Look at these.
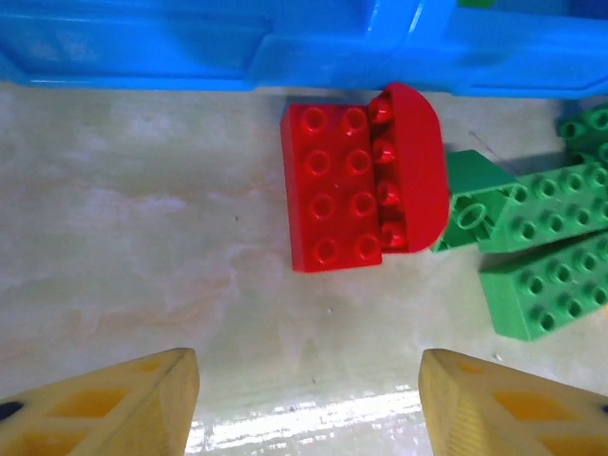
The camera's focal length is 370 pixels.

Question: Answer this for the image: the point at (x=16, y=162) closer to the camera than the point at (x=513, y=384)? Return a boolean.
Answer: false

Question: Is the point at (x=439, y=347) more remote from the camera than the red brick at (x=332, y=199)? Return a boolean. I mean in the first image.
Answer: true

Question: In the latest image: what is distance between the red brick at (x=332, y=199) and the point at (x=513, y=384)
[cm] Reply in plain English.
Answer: Measured point to point, the red brick at (x=332, y=199) and the point at (x=513, y=384) are 8.3 cm apart.

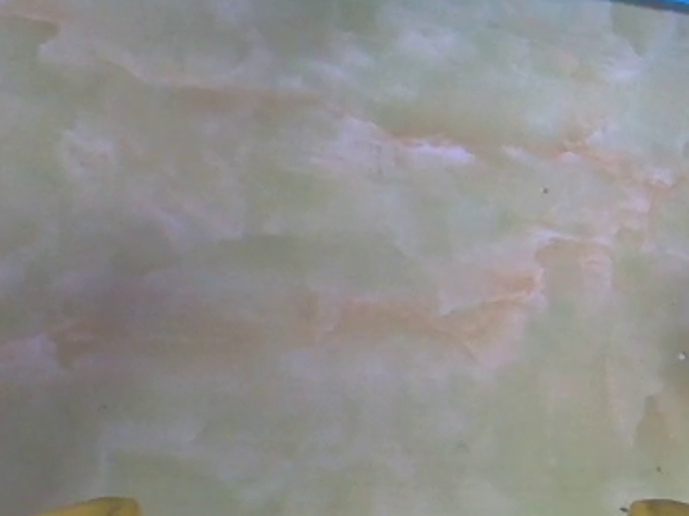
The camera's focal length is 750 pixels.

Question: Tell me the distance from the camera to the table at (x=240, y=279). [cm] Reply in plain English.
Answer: In this image, the depth of the table at (x=240, y=279) is roughly 16.7 cm.

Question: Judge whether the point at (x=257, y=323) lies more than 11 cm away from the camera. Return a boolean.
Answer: true

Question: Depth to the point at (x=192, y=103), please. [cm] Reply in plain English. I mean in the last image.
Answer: The range from the camera to the point at (x=192, y=103) is 17.5 cm.

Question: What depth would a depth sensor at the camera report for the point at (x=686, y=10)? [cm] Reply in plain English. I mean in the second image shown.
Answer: The point at (x=686, y=10) sits 21.2 cm from the camera.

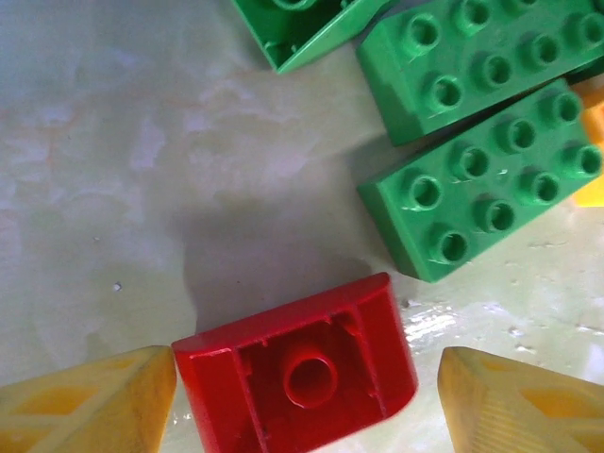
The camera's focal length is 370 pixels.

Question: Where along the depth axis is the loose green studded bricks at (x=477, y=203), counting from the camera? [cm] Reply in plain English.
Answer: In camera coordinates, the loose green studded bricks at (x=477, y=203) have a depth of 9.8 cm.

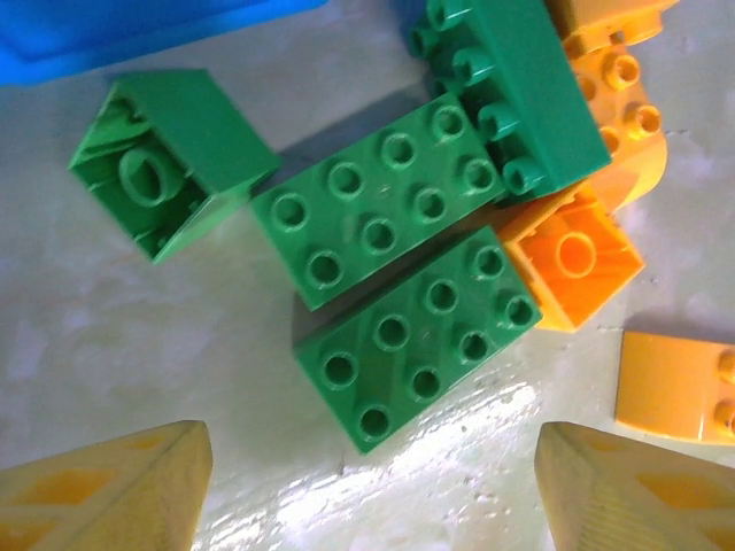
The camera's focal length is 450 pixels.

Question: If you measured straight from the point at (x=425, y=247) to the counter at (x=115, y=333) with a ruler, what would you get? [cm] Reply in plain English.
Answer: The real-world distance between the point at (x=425, y=247) and the counter at (x=115, y=333) is approximately 9.0 cm.

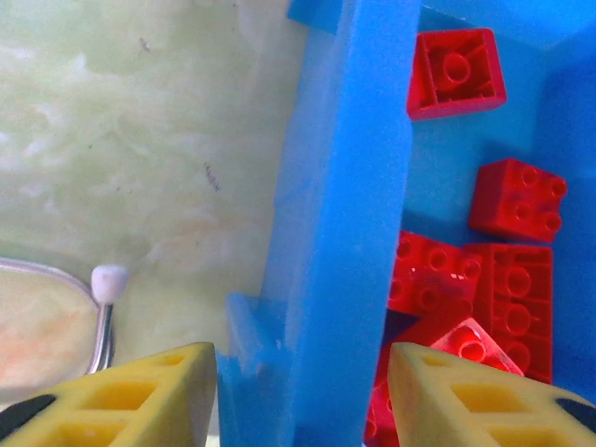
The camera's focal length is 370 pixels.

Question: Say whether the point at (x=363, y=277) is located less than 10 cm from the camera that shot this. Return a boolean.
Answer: true

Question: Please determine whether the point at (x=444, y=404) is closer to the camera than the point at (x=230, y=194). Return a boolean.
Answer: true

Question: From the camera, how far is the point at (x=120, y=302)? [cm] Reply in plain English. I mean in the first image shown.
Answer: From where the picture was taken, the point at (x=120, y=302) is about 13.6 cm away.

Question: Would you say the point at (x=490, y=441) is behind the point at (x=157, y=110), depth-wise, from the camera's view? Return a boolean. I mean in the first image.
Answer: false

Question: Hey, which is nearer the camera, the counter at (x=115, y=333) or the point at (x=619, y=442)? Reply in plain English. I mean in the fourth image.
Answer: Looking at the counter at (x=115, y=333) and the point at (x=619, y=442), the camera sits closer to the point at (x=619, y=442).

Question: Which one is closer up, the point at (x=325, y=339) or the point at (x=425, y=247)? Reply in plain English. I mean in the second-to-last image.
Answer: The point at (x=325, y=339) and the point at (x=425, y=247) differ in depth, and the closer of them is the point at (x=325, y=339).

